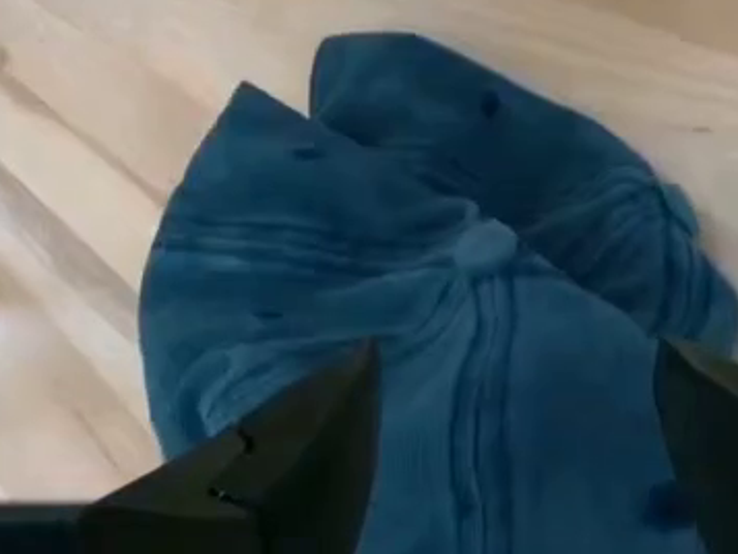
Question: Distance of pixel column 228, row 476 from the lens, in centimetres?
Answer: 6.5 centimetres

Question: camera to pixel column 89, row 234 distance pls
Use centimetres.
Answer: 36.5 centimetres

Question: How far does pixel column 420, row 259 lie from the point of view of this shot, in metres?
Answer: 0.179 metres

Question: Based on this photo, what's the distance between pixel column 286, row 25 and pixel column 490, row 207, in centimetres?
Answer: 14.9 centimetres

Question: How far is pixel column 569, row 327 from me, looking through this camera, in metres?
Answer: 0.152 metres

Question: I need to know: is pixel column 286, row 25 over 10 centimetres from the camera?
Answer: yes

